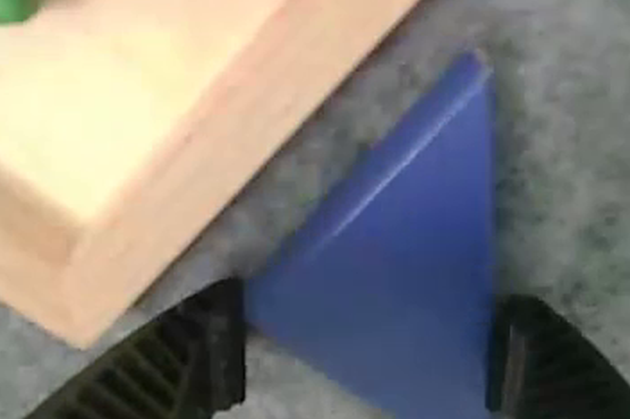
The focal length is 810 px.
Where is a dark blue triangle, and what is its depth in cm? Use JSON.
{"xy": [401, 278], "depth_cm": 10.5}
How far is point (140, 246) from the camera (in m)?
0.103
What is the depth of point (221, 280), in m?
0.112
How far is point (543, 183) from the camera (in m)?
0.109
